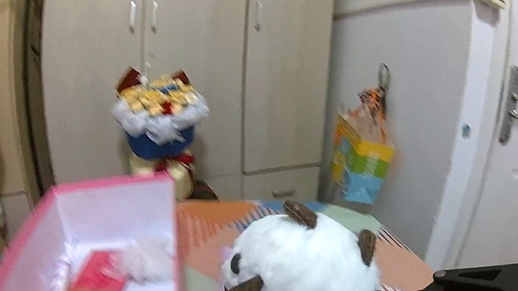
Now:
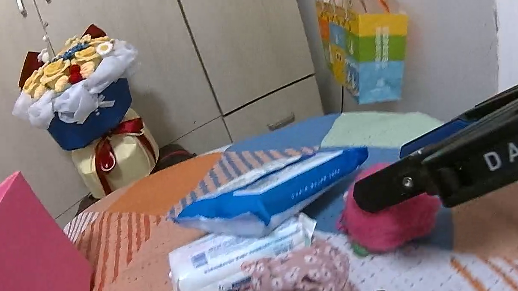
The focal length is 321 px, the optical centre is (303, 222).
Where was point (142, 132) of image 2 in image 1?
[190, 166]
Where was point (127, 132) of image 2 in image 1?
[181, 162]
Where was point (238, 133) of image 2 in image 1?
[250, 190]
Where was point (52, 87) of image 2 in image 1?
[148, 109]
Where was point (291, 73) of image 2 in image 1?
[302, 158]
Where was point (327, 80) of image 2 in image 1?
[327, 174]
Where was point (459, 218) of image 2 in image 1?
hidden
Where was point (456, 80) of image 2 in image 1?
[413, 201]
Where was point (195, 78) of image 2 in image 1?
[234, 138]
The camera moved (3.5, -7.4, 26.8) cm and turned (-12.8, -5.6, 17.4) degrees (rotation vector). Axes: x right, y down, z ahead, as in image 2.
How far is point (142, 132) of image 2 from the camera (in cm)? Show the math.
Same point in image 1: (190, 166)
Lens distortion: too large to triangulate
Estimated depth: about 59.5 cm
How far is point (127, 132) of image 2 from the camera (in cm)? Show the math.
Same point in image 1: (181, 162)
Lens distortion: too large to triangulate
Estimated depth: about 56.6 cm
